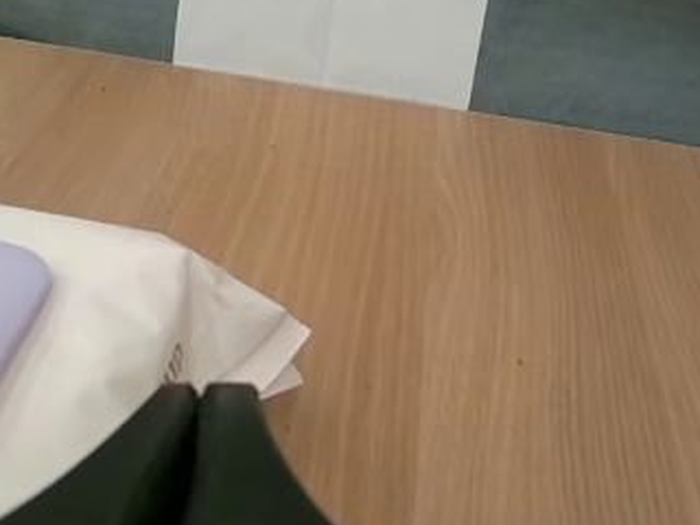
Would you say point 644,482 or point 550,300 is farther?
point 550,300

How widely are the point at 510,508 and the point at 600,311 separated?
0.102 metres

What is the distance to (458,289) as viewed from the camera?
326 mm

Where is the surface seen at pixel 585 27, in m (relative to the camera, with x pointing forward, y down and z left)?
(0.414, -0.116, -0.115)

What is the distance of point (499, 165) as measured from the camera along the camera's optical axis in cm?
39.7

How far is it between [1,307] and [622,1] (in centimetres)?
32.8

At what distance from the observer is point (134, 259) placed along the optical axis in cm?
22.5

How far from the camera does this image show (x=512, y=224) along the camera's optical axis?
36.3 centimetres

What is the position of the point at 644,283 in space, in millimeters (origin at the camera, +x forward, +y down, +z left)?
(343, 7, -116)

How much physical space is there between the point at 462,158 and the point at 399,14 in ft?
0.277

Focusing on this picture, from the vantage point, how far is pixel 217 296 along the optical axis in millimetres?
232

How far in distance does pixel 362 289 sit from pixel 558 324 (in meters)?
0.073

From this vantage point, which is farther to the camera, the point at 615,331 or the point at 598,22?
the point at 598,22

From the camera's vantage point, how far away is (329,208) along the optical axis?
0.356 m

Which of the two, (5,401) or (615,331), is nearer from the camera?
(5,401)

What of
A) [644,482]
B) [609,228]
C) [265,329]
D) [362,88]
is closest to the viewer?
[265,329]

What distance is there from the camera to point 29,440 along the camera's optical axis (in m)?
0.175

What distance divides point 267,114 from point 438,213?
4.04 inches

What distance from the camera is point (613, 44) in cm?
41.6

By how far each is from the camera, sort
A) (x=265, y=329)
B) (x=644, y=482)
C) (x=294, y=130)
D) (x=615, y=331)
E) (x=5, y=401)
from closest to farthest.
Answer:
(x=5, y=401) < (x=265, y=329) < (x=644, y=482) < (x=615, y=331) < (x=294, y=130)

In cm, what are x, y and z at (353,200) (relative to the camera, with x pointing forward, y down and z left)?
(36.4, -2.7, -0.1)

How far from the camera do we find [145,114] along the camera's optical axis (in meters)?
0.394

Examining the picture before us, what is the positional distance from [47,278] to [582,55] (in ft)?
1.002
